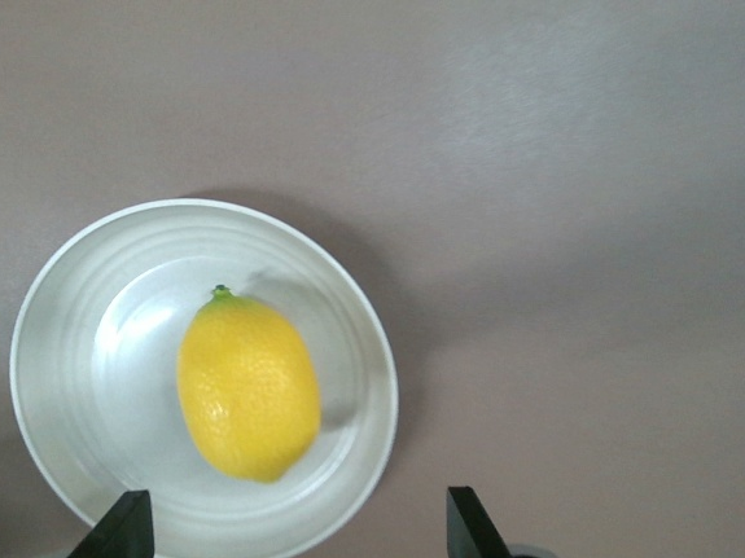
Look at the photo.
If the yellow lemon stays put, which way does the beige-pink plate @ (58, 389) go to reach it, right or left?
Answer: right
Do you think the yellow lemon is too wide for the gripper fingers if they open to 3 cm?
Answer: Yes
